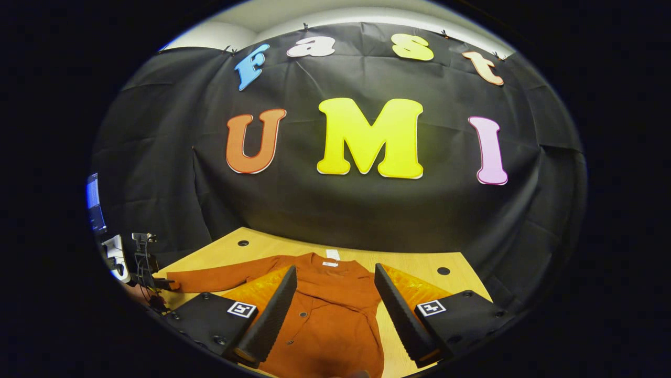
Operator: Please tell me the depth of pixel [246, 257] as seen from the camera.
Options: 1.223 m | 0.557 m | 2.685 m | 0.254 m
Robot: 0.557 m
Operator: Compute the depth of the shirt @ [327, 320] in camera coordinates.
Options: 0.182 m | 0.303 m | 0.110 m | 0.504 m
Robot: 0.303 m
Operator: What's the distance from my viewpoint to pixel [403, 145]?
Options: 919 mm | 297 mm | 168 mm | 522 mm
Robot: 522 mm
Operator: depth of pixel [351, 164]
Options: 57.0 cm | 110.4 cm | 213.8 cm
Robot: 57.0 cm
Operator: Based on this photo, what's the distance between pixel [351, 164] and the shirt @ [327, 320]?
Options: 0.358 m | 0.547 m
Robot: 0.547 m
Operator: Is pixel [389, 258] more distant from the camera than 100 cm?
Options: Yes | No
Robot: No
